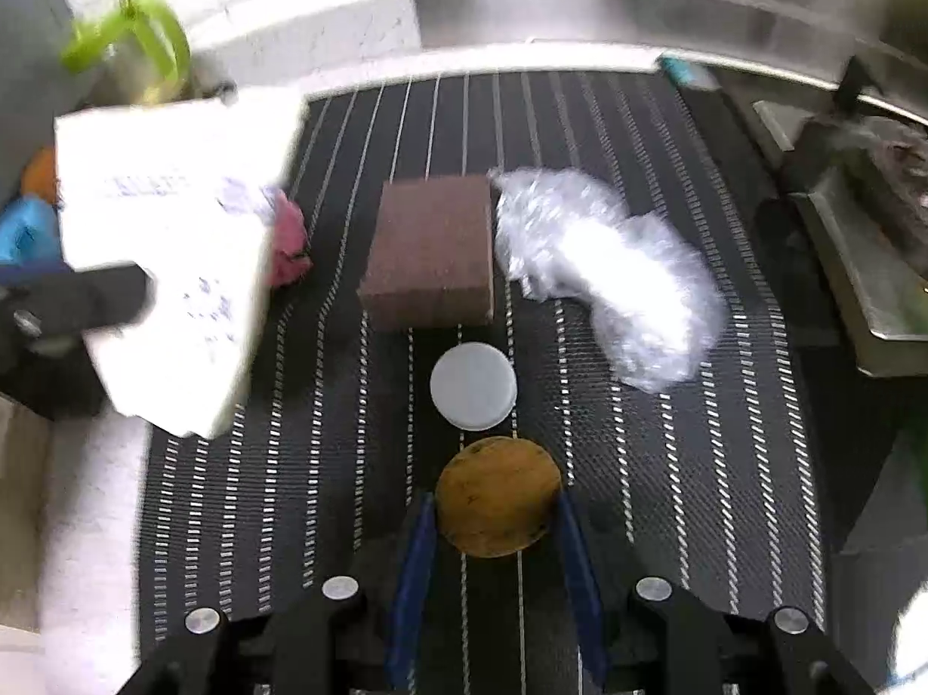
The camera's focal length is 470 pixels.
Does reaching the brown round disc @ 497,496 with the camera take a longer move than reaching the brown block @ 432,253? no
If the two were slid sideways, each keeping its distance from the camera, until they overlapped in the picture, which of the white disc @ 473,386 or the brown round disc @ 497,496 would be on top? the brown round disc
